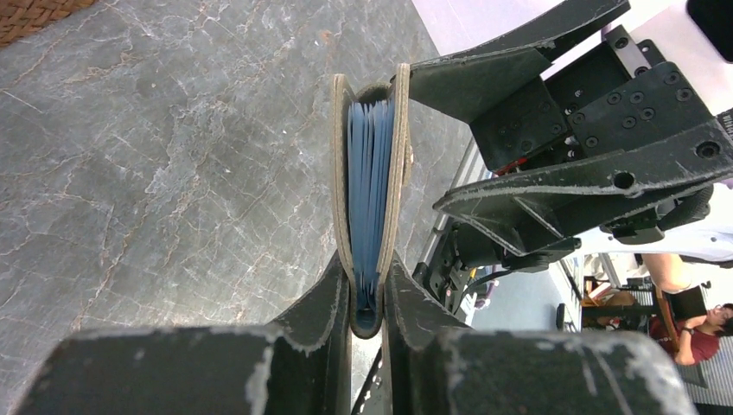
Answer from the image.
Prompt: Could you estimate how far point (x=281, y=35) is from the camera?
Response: Point (x=281, y=35) appears at a camera distance of 36 centimeters.

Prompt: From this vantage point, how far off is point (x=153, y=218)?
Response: From the viewpoint of this photo, point (x=153, y=218) is 24 centimeters away.

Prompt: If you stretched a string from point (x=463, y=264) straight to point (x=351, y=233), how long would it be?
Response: Measured point to point, point (x=463, y=264) and point (x=351, y=233) are 43 centimeters apart.

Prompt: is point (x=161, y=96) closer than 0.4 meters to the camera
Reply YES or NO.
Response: YES

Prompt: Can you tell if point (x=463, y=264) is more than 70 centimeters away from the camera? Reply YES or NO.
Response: NO

